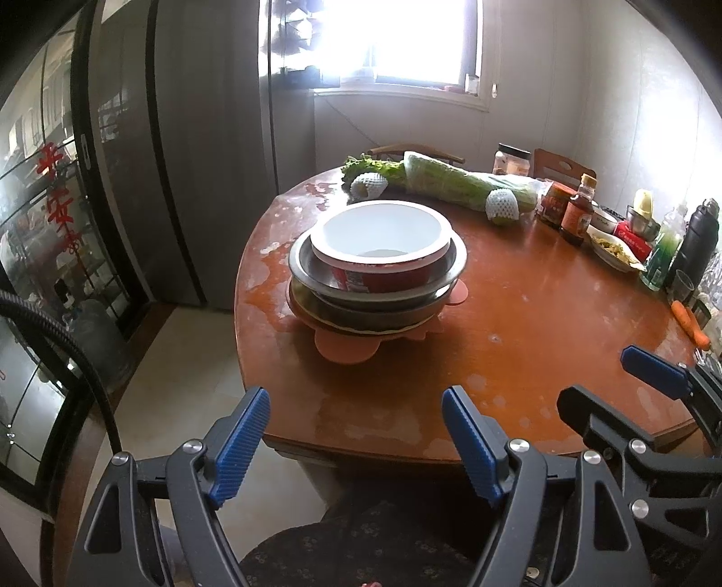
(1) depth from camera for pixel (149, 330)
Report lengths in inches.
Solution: Approximately 47.3 in.
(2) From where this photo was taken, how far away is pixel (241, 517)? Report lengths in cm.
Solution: Approximately 64.1 cm.
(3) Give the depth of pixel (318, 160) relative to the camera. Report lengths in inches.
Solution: Approximately 52.1 in.
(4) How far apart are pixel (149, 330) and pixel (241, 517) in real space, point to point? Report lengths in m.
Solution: Approximately 1.108 m.
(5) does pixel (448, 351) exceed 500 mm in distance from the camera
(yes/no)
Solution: No.
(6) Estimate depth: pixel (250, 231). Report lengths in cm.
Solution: Approximately 97.3 cm.
